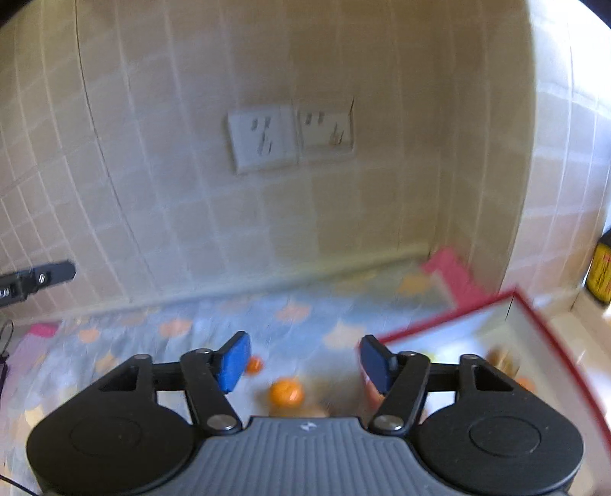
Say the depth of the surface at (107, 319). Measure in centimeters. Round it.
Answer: 45 centimeters
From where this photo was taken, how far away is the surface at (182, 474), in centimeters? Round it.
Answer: 4 centimeters
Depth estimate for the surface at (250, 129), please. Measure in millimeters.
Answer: 344 millimeters
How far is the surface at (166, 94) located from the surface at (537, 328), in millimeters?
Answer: 554 millimeters
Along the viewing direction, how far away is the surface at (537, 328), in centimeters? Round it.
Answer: 25 centimeters
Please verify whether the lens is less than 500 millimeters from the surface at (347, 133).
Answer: yes
